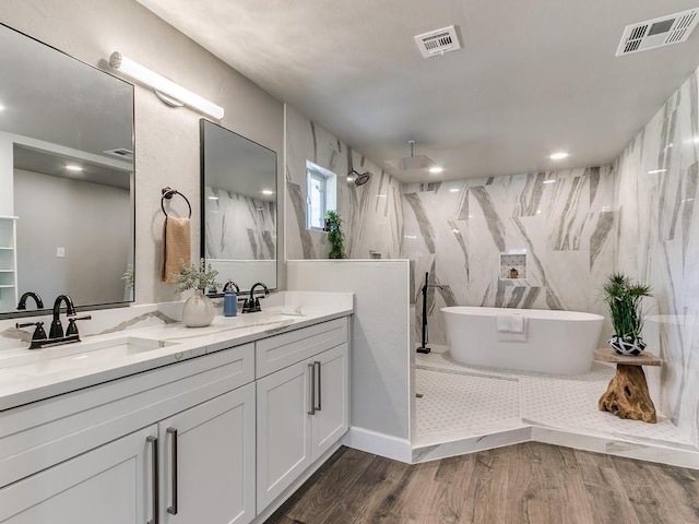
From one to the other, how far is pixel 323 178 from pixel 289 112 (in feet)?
2.41

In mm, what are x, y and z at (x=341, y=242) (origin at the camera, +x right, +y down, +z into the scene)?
(-75, -176, 3291)

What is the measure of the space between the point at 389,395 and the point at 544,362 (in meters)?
2.39

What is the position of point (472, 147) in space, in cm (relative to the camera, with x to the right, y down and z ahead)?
(129, -119, 374)

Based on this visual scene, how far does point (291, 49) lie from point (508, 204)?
381 centimetres

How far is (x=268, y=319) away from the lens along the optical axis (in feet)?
6.49

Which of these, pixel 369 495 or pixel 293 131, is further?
pixel 293 131

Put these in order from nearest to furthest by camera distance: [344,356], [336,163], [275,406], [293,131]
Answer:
[275,406] → [344,356] → [293,131] → [336,163]

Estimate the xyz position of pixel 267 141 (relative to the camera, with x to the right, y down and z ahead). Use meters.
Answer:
(-0.59, -0.87, 2.56)

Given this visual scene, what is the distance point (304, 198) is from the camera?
2963 millimetres

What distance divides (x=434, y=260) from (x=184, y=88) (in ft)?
13.4

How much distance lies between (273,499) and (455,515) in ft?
2.93

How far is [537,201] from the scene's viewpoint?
15.6 feet

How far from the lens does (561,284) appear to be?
4.62 metres

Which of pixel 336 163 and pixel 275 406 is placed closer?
pixel 275 406

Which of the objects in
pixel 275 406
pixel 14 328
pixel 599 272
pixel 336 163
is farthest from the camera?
pixel 599 272

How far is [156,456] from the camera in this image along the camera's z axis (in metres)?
1.13

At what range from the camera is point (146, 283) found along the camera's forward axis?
172cm

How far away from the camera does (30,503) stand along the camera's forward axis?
853 millimetres

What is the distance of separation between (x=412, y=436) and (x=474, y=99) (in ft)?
7.93

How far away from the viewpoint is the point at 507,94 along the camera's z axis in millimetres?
2594

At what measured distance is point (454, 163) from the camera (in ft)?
14.1

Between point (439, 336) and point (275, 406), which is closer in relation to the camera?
point (275, 406)
